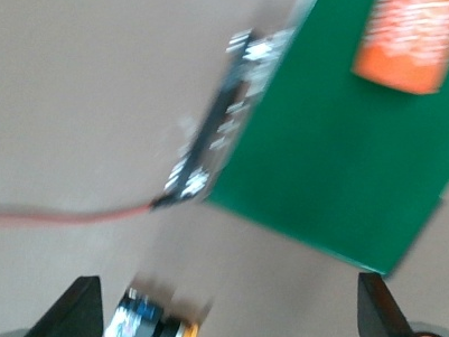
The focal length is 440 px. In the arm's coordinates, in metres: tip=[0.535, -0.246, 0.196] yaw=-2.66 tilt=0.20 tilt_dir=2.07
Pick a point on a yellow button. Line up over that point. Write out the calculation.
Yellow button: at (155, 329)
Going straight down, the gripper lands at: (243, 154)
Offset right in the image ≈ -0.086 m
Offset up in the image ≈ -0.182 m
Image right, in the arm's axes = (cos(yaw), sin(yaw)) = (cos(-2.66), sin(-2.66)) = (-0.886, -0.463)
Image up, in the arm's axes = (-sin(yaw), cos(yaw)) = (0.463, -0.886)
Move = offset right × image right + offset up × image up = -0.086 × (-0.886, -0.463) + (-0.182) × (0.463, -0.886) = (-0.008, 0.201) m
New position = tip + move = (0.535, -0.246) + (-0.008, 0.201) = (0.527, -0.045) m
Distance to move = √((-0.008)² + 0.201²) = 0.201 m
Lined up already (within 0.02 m)? 0.201 ≥ 0.02, so no
